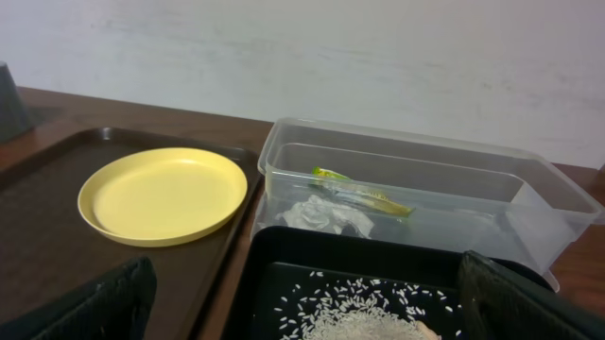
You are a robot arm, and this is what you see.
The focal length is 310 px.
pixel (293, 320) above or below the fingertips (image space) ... below
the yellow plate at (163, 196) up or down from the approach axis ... down
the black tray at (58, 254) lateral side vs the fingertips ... left
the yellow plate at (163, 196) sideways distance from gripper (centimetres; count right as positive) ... -17.0
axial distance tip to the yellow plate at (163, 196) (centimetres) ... 25.4
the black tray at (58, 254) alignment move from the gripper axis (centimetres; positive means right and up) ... [-23.2, -12.4]
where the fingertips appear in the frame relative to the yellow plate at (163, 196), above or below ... below
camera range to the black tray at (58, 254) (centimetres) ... 29.0
